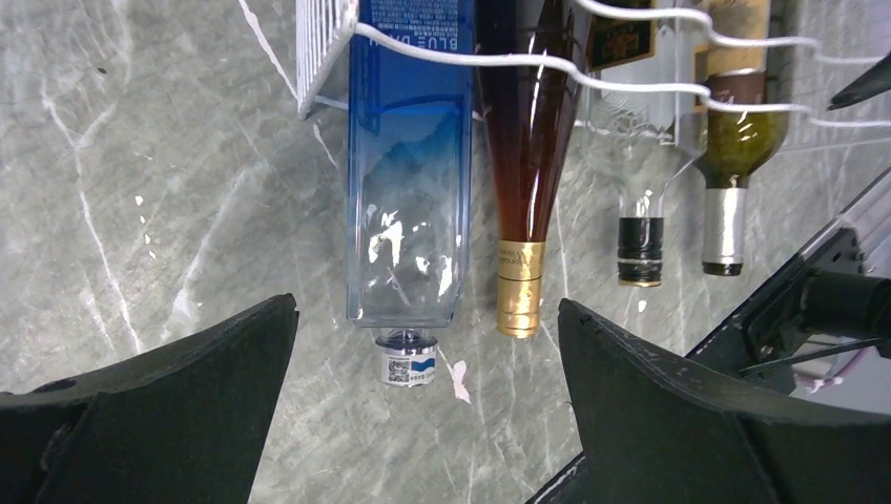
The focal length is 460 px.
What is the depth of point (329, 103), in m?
0.271
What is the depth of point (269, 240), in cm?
26.4
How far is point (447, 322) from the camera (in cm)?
22.8
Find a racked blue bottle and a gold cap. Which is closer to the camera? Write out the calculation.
Racked blue bottle: at (410, 93), depth ≈ 21.5 cm
Gold cap: at (521, 254), depth ≈ 28.3 cm
Depths: 21.5 < 28.3
Answer: racked blue bottle
